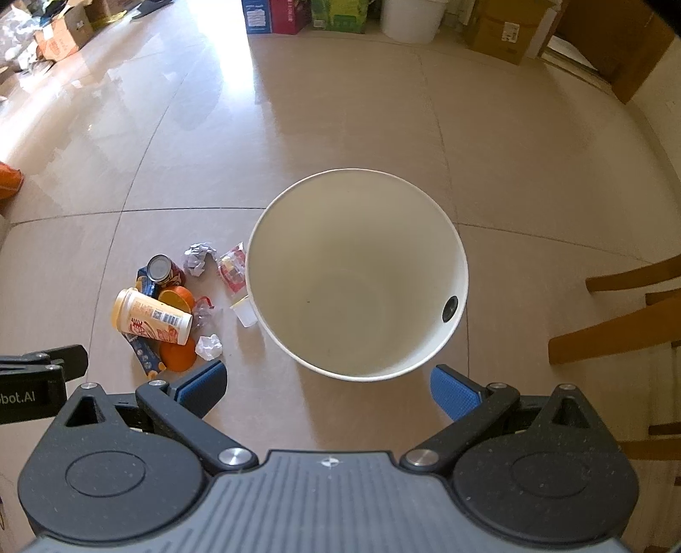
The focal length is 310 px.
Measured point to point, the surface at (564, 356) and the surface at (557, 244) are 29.6 cm apart.
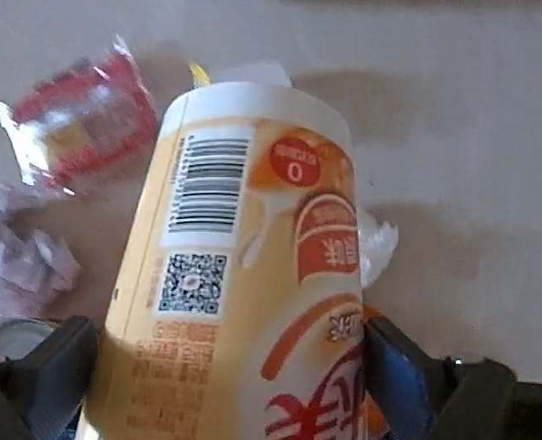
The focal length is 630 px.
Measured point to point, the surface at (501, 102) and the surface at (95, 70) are 22.6 cm apart.
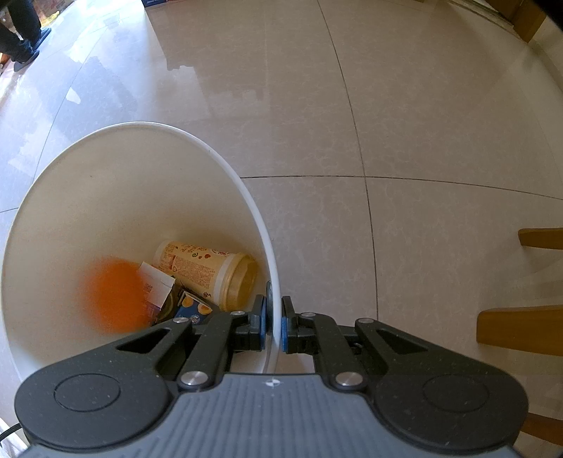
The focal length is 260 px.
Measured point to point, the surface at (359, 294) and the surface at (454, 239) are 19.9 cm apart.
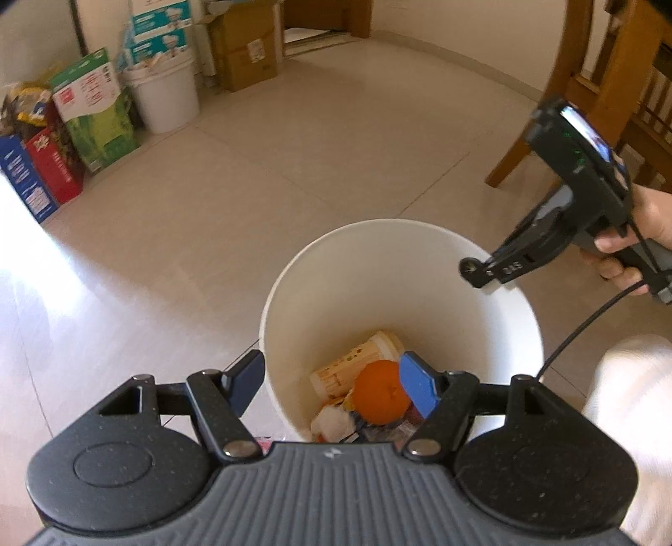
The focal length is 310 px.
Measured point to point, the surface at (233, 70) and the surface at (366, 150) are 65.7 cm apart.
